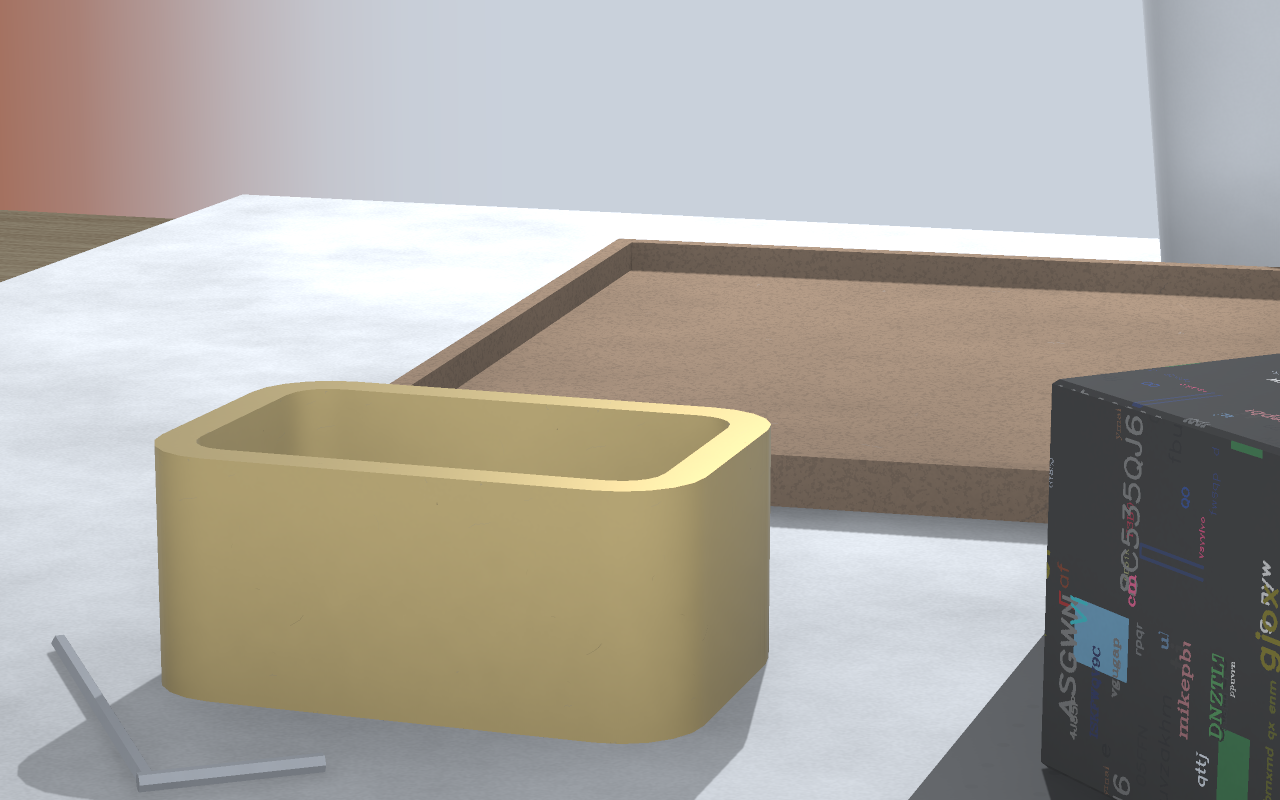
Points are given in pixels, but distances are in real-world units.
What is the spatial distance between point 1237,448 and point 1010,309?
1.359 feet

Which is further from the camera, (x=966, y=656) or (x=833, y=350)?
(x=833, y=350)

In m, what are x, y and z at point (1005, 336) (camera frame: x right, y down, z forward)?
(0.094, -0.016, 0.835)

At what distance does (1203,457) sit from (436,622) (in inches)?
5.30

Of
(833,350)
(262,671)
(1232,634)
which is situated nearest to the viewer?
(1232,634)

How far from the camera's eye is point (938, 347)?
820mm

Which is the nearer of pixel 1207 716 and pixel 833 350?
pixel 1207 716

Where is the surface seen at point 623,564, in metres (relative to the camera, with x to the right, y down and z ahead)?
(-0.003, 0.026, 0.520)

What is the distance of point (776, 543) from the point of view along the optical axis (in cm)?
65.0

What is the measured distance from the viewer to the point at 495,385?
2.541 feet

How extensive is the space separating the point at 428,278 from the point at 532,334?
0.117 m

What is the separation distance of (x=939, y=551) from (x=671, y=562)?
0.439 ft

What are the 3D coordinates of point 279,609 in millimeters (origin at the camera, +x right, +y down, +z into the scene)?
(-60, 35, 540)

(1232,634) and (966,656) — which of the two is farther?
(966,656)

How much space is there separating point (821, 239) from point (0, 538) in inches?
16.16

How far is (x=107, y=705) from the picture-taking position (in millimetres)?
537

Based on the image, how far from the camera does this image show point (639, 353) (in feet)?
2.665

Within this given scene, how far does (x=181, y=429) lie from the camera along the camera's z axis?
56.0 cm

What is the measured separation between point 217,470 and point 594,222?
0.512m

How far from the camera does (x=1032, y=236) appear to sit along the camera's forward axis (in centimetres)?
101.8

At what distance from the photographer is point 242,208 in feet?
3.509

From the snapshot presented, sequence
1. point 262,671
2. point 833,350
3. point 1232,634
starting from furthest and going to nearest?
point 833,350 → point 262,671 → point 1232,634

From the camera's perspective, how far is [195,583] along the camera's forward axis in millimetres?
544
